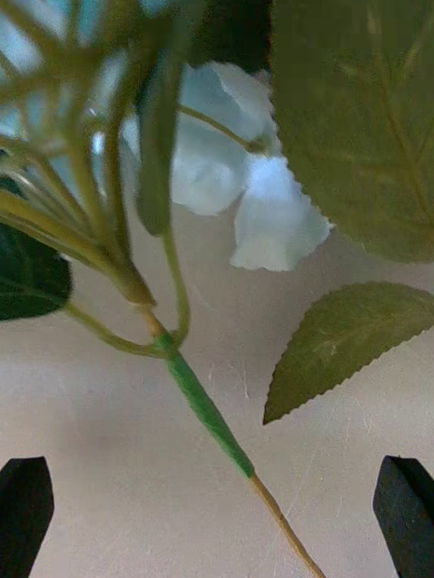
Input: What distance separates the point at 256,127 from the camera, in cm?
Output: 11.1 cm
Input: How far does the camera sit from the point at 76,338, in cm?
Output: 11.2 cm
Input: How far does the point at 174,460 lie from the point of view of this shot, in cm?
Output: 12.1 cm
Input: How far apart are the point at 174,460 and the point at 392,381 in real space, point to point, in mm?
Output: 80 mm
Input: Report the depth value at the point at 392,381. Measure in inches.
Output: 5.0 in
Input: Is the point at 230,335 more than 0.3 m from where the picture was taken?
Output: No
